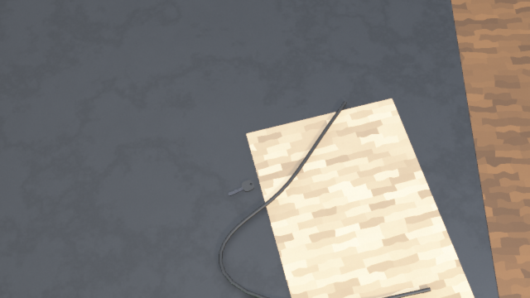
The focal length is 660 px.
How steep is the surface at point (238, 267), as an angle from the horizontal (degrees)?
0°
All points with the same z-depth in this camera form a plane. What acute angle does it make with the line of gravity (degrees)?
61°
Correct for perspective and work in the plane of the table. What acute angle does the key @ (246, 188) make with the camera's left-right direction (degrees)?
26°
